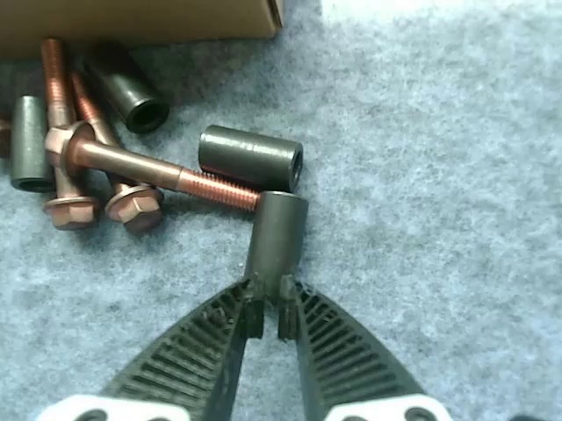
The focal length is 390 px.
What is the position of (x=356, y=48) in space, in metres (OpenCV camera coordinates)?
(0.025, -0.062, 0.152)

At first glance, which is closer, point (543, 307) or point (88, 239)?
point (543, 307)

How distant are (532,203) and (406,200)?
4.1 cm

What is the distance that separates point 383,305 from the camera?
0.14 m

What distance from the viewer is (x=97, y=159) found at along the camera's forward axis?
137 millimetres

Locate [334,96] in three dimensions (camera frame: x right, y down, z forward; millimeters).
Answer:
(16, -43, 150)

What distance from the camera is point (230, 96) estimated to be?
6.14 inches

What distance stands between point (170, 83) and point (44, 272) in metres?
0.09

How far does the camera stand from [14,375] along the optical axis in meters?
0.15

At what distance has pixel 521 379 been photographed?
0.12 meters

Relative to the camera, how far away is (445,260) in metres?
0.13

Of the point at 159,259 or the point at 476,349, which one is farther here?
the point at 159,259

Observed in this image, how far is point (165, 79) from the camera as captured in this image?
162mm

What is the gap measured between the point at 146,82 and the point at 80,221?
0.06 meters

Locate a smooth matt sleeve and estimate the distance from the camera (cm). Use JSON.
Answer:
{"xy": [277, 231], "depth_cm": 13.0}

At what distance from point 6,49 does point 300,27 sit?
12.3 centimetres

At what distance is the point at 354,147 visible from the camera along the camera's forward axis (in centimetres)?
14.5

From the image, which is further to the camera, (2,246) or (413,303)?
(2,246)
